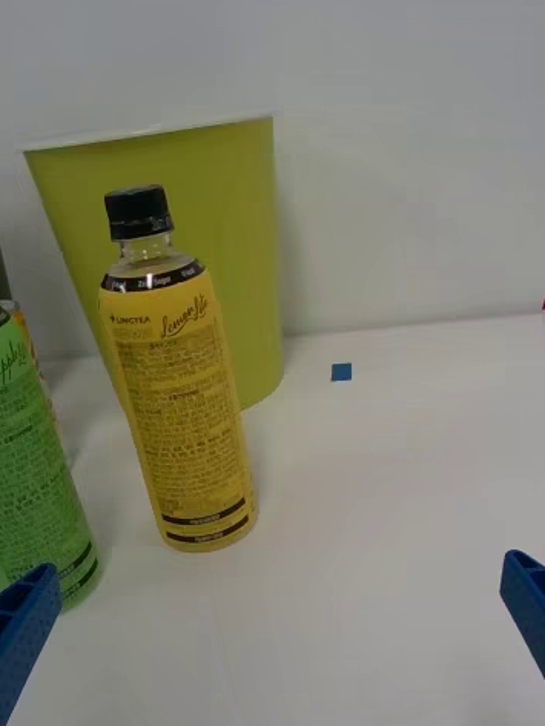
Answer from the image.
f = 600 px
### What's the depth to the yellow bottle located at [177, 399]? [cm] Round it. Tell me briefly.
Around 31 cm.

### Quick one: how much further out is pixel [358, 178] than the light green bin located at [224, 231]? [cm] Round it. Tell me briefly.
Approximately 15 cm.

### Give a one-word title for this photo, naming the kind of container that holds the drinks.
Bottles

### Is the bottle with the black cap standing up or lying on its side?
It is standing upright.

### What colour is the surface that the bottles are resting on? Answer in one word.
White

